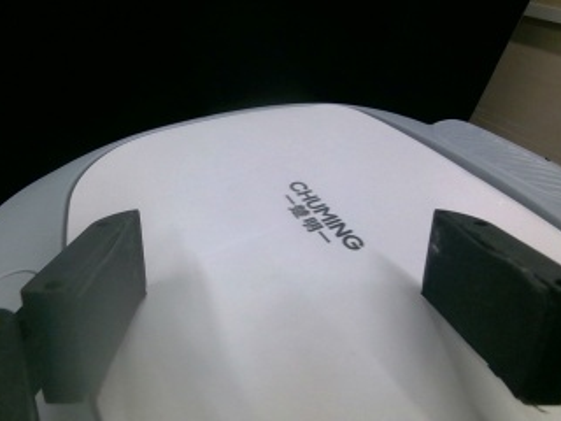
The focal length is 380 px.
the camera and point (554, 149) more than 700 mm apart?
Yes
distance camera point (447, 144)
Approximately 174 mm
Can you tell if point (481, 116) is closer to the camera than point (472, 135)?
No
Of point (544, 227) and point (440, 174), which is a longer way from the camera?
Point (440, 174)
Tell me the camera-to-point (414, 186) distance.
Approximately 161 mm
